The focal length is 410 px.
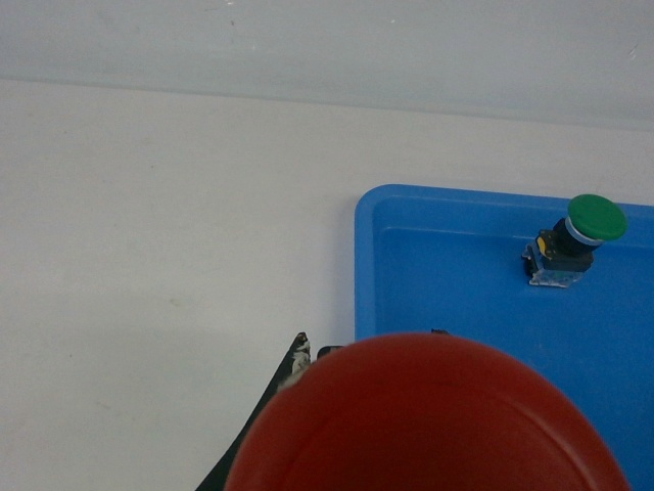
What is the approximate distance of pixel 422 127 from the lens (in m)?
0.44

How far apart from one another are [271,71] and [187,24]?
9.3cm

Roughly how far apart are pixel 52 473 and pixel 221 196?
22.3 centimetres

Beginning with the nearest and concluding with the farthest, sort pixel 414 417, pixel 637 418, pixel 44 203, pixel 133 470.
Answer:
pixel 414 417 → pixel 133 470 → pixel 637 418 → pixel 44 203

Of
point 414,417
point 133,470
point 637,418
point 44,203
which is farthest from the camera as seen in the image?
point 44,203

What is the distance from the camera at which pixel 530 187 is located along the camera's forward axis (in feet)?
1.33

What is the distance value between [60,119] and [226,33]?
0.18 meters

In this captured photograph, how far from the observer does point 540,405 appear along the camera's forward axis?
0.07m

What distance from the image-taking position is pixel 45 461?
23.6cm

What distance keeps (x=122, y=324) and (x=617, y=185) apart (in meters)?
0.47

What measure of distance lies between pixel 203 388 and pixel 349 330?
10.5cm

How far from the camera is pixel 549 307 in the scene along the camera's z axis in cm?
32.2

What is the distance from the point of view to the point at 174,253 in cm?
32.3

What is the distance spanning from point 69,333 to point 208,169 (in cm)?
17.6

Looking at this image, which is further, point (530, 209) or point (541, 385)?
point (530, 209)

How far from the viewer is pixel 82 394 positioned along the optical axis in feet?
0.85

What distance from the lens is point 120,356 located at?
27.4 centimetres

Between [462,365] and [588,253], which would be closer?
[462,365]

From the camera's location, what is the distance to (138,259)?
1.040 ft

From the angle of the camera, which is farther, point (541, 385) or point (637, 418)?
point (637, 418)

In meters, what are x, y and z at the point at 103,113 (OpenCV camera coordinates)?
(-0.230, -0.142, 0.408)

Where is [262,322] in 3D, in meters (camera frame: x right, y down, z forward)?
(-0.053, 0.048, 0.296)

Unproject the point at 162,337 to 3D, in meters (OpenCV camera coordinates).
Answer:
(-0.119, 0.056, 0.284)
